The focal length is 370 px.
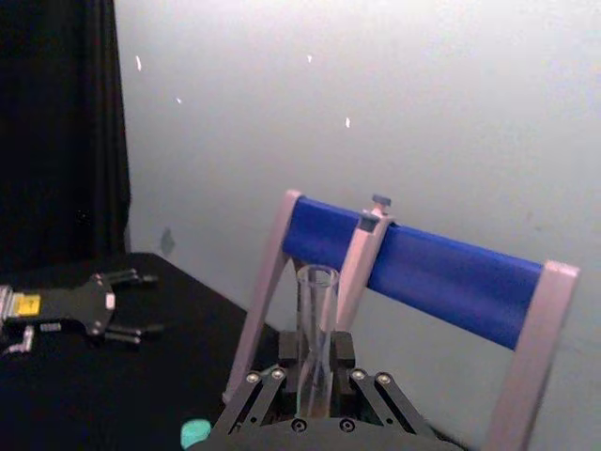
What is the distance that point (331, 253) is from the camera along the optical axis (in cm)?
39.7

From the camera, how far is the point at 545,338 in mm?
259

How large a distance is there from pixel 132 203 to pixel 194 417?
2.288 feet

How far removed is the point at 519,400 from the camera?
0.872ft

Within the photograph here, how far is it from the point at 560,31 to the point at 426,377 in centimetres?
40.2

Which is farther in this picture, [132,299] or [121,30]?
[121,30]

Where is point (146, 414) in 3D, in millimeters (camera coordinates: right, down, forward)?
(-180, 223, 432)

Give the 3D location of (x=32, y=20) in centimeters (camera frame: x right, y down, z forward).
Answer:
(-57.1, -44.2, 78.8)

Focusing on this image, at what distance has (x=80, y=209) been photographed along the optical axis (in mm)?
944

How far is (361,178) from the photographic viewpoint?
1.641 ft

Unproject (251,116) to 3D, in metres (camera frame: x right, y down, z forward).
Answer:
(-0.080, -0.186, 0.630)

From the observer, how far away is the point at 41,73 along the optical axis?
2.689ft

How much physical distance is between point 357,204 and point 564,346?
0.278 m

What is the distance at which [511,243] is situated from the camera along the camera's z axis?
1.262 ft

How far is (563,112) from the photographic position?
339mm

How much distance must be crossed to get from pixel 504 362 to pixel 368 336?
0.176 meters

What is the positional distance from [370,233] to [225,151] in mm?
432

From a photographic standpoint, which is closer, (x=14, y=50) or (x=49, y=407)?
(x=49, y=407)

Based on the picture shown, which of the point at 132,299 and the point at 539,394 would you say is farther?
the point at 132,299

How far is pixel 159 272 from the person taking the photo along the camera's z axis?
2.721 ft

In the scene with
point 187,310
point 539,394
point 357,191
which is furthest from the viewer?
point 187,310

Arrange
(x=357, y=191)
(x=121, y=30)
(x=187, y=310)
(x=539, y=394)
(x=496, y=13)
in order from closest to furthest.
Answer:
1. (x=539, y=394)
2. (x=496, y=13)
3. (x=357, y=191)
4. (x=187, y=310)
5. (x=121, y=30)

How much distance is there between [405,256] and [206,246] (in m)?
0.529
